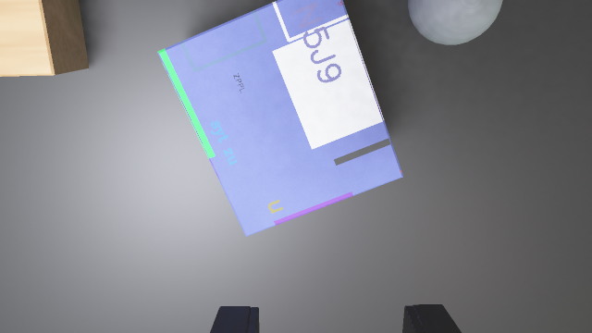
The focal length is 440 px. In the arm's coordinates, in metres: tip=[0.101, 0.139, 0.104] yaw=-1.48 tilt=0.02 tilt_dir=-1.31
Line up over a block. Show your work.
Block: pixel (41, 38)
Going straight down, the gripper lands at: (309, 193)
Gap right in the image ≈ -0.109 m
Gap up in the image ≈ 0.063 m
Image right, in the arm's axes = (cos(yaw), sin(yaw)) = (cos(-1.48), sin(-1.48)) = (0.091, -0.996)
Image up, in the arm's axes = (-sin(yaw), cos(yaw)) = (0.996, 0.091)
Move = gap right · image right + gap up · image up = -0.109 · (0.091, -0.996) + 0.063 · (0.996, 0.091) = (0.053, 0.114) m
Goal = tip + move = (0.101, 0.139) + (0.053, 0.114) = (0.154, 0.253) m
Length of the move = √(0.053² + 0.114²) = 0.126 m
Lined up before moving (within 0.02 m)? 0.126 ≥ 0.02, so no
